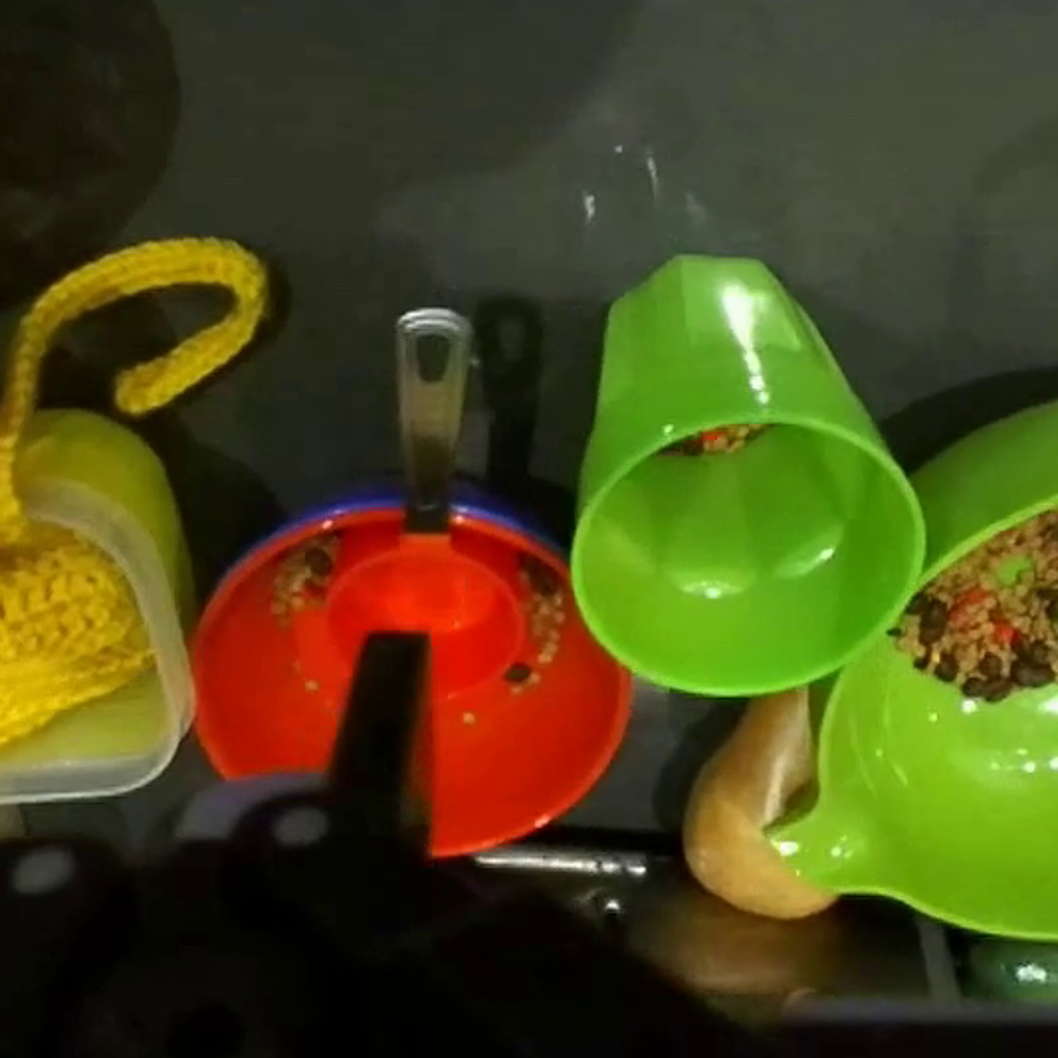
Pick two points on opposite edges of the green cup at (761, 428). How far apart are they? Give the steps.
Actual size ≈ 11.6 cm
Edge pixels: (730, 695), (779, 284)
Apparent size = √((779 - 730)² + (695 - 284)²) = 414 px
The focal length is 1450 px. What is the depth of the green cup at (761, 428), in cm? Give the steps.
Depth = focal length × actual size / apparent size = 1450 × 11.6 / 414 = 40.6 cm
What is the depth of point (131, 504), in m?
0.416
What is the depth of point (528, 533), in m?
0.433
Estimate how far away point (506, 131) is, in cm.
40.9
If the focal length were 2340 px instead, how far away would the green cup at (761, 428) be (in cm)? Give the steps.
Depth = focal length × actual size / apparent size = 2340 × 11.6 / 414 = 65.6 cm
